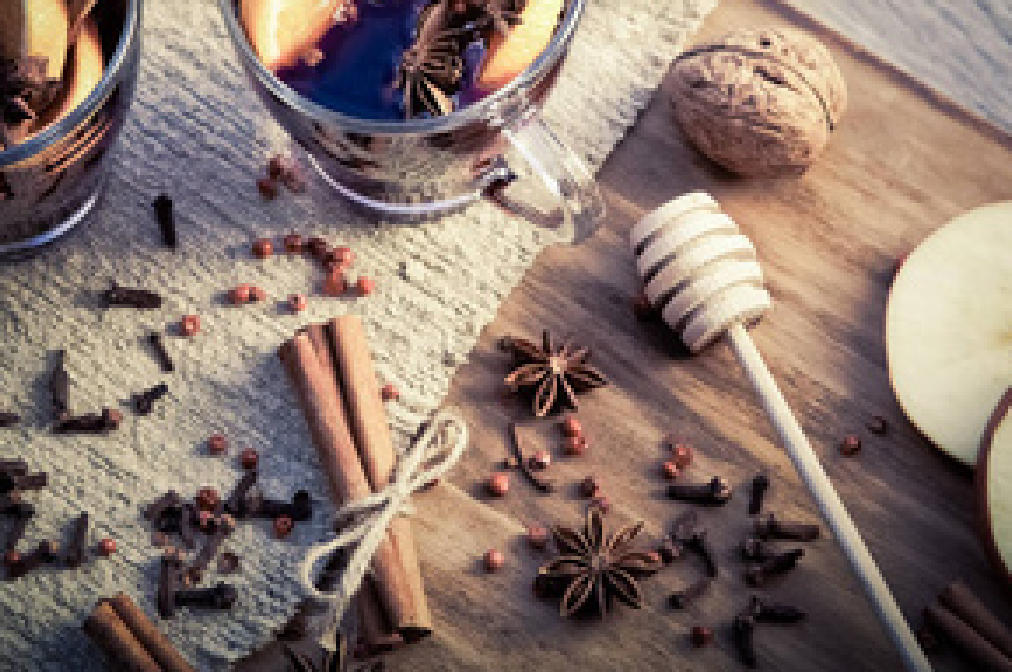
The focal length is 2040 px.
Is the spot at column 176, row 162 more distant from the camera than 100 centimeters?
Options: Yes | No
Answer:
No
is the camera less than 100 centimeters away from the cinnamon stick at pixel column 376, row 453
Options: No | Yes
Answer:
Yes
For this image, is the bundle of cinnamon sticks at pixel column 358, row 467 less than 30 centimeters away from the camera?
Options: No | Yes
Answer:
No
